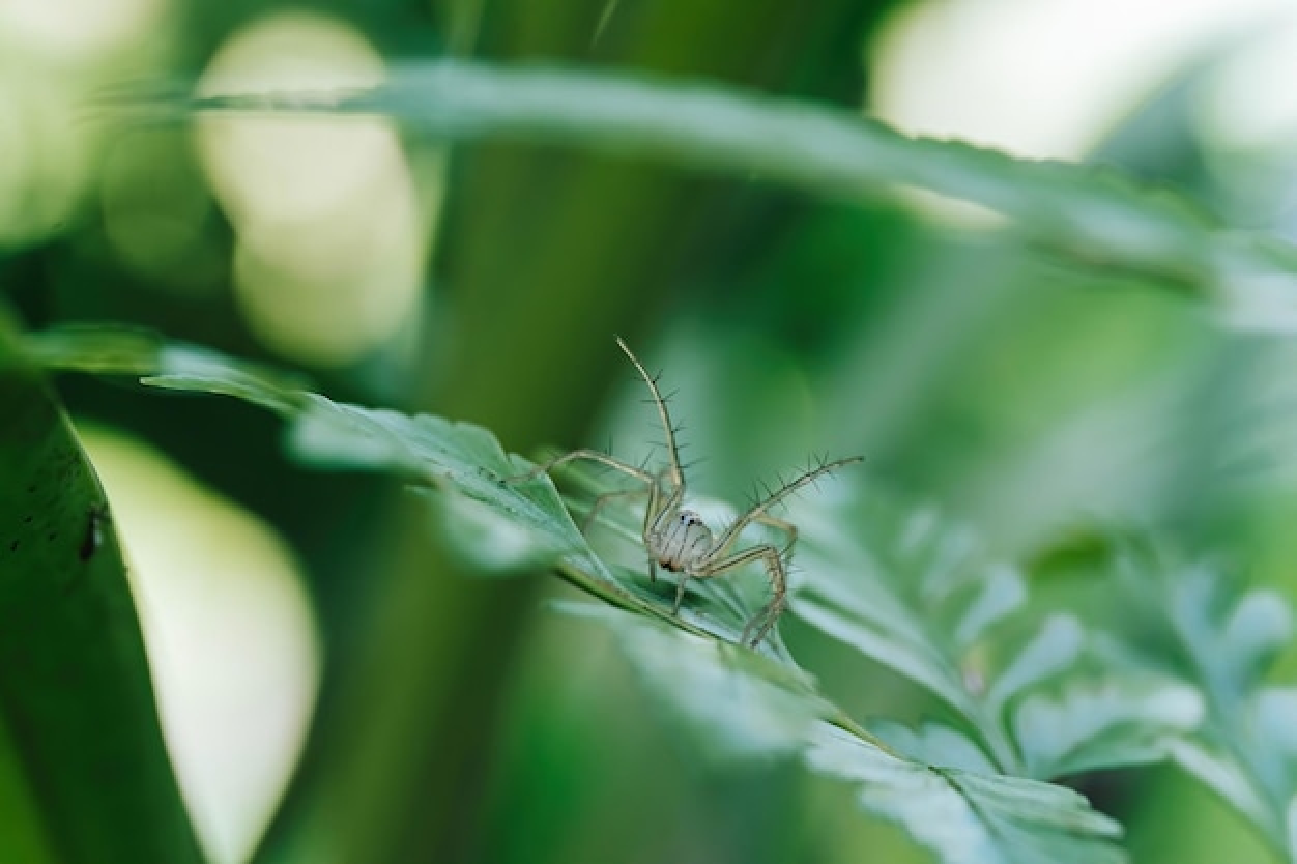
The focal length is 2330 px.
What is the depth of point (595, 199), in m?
0.192
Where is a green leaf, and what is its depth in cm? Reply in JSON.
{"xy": [458, 473], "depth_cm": 11.6}
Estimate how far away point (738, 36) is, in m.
0.184
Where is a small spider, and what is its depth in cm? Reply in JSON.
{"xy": [688, 529], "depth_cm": 14.3}
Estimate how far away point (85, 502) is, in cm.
12.4
